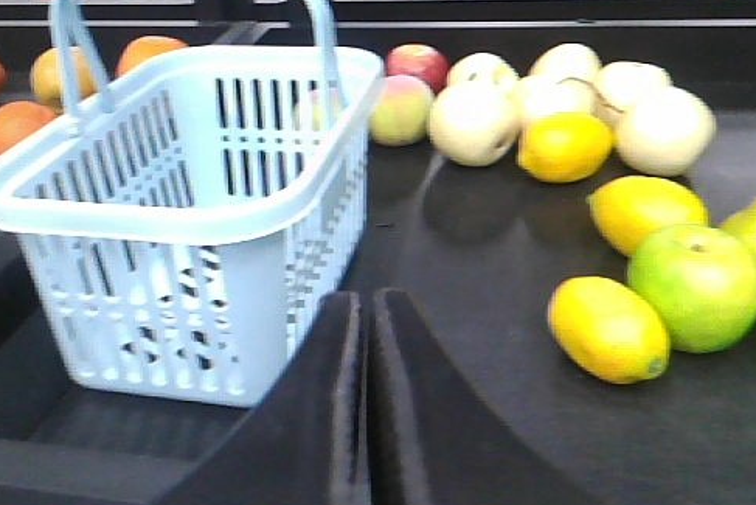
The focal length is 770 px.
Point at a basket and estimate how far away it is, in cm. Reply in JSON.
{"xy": [202, 308], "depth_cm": 43.3}
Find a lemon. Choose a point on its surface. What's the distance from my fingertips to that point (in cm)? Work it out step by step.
Where the fingertips would meet: pixel (358, 349), depth ~ 12.0 cm
Lemon: pixel (603, 323), depth ~ 46.5 cm
Forward = object depth - fingertip depth = 46.5 - 12.0 = 34.5 cm
Right of the fingertips ~ 14.8 cm
Down from the fingertips ~ 7.0 cm
Total distance = sqrt(forward**2 + right**2 + down**2) = sqrt(34.5**2 + 14.8**2 + 7.0**2) = 38.2 cm
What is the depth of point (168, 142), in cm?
63.8
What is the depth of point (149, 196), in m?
0.613
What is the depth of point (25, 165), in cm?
47.8
